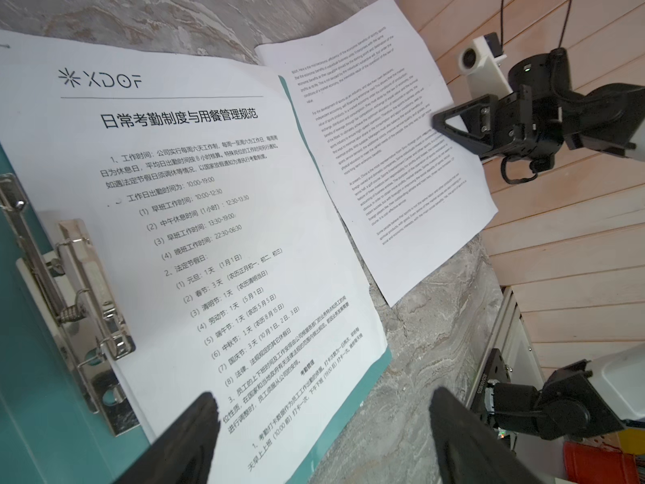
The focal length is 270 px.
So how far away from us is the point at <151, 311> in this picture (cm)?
Approx. 16.4 cm
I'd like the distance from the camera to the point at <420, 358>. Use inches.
Approx. 13.5 in
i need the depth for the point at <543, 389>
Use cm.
Approx. 35.6 cm
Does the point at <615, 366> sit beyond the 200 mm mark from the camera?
Yep
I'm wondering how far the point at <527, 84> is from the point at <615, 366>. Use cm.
Approx. 35.0 cm
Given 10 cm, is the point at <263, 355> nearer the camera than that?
Nope
